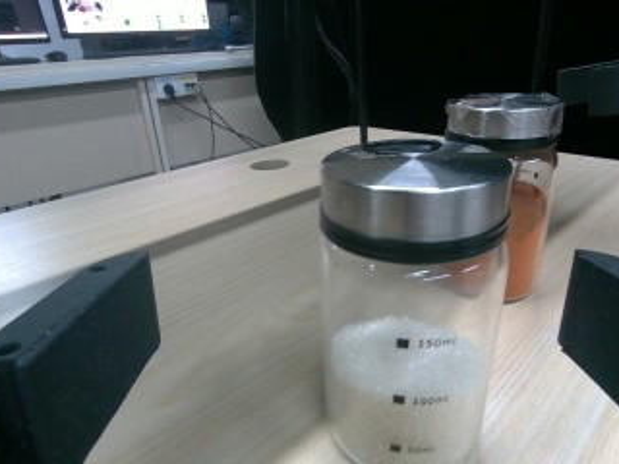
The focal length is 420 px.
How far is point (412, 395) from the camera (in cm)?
11.9
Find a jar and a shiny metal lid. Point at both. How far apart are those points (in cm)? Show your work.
Jar: at (414, 192), depth: about 9.7 cm
Shiny metal lid: at (505, 116), depth: about 17.5 cm
Gap across the image: about 6.7 cm
Depth gap = 17.5 - 9.7 = 7.8 cm
Total distance = sqrt(gap across the image^2 + depth gap^2) = sqrt(6.7^2 + 7.8^2) = 10.3 cm
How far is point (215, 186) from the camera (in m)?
0.434
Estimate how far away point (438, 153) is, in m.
0.120
